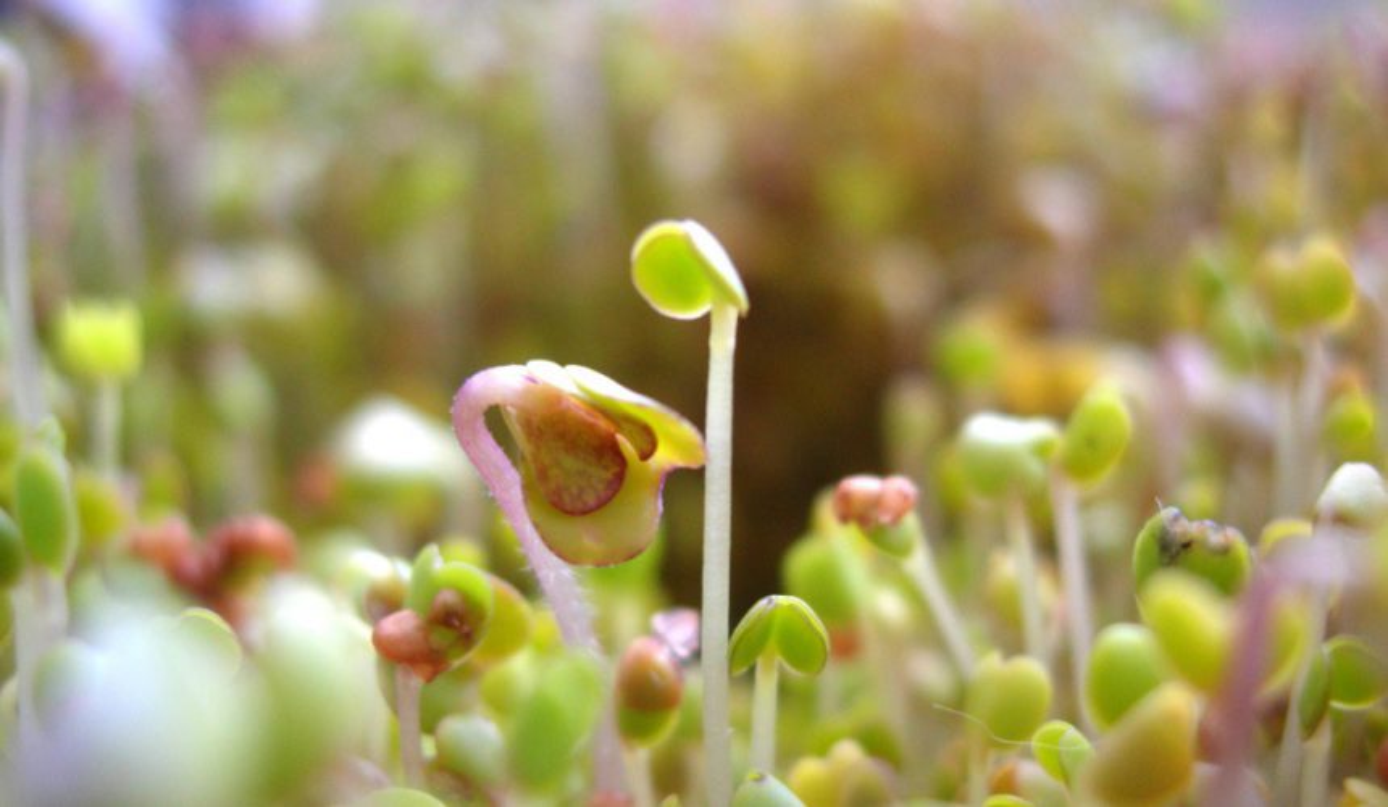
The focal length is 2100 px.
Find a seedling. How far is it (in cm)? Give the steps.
Position in the image: (1011, 481)
Opposite edges: (1001, 417), (1043, 662)
Apparent size = sqrt((1043 - 1001)^2 + (662 - 417)^2) = 249 px
Real size: about 1.5 cm
Distance = focal length * real size / apparent size = 2100 * 1.5 / 249 = 12.7 cm
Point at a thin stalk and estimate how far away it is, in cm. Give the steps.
Position in the image: (536, 549)
Opposite edges: (472, 378), (623, 791)
Apparent size = sqrt((623 - 472)^2 + (791 - 378)^2) = 440 px
Real size: about 2.3 cm
Distance = focal length * real size / apparent size = 2100 * 2.3 / 440 = 11.0 cm
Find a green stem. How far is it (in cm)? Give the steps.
Position in the image: (1074, 581)
Opposite edges: (1057, 468), (1086, 730)
Apparent size = sqrt((1086 - 1057)^2 + (730 - 468)^2) = 264 px
Real size: about 1.6 cm
Distance = focal length * real size / apparent size = 2100 * 1.6 / 264 = 12.7 cm
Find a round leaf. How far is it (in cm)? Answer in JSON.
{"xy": [685, 270], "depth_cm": 11.1}
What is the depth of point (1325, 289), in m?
0.136
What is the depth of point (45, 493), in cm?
11.0
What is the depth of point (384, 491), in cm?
16.1
